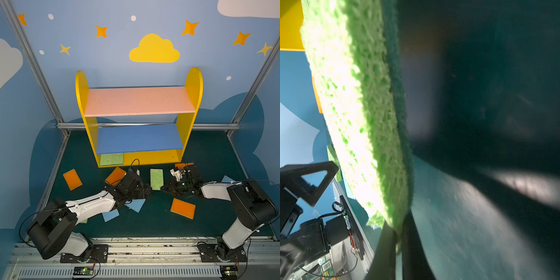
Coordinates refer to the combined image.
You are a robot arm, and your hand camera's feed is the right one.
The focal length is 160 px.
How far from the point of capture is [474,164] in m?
0.097

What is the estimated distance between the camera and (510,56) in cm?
7.2

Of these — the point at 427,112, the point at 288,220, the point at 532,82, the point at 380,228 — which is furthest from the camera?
the point at 380,228

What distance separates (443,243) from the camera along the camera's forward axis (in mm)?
136

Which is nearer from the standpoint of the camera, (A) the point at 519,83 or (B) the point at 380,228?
(A) the point at 519,83

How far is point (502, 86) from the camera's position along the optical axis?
0.077 m

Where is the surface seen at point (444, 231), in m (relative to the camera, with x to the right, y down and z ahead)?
(0.017, 0.066, 0.132)

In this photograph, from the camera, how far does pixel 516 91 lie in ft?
0.242

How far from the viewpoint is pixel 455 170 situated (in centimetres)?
10.9

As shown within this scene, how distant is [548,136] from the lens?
7.0 centimetres

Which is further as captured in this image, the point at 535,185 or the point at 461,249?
the point at 461,249

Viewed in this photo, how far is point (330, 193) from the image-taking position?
0.714 meters

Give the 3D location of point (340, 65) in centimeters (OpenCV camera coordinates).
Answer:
(-3.3, -2.9, 5.8)

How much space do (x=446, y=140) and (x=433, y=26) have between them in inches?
2.66

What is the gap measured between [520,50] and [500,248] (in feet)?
0.305

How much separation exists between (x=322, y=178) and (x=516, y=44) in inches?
9.49

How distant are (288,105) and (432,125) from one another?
662 millimetres
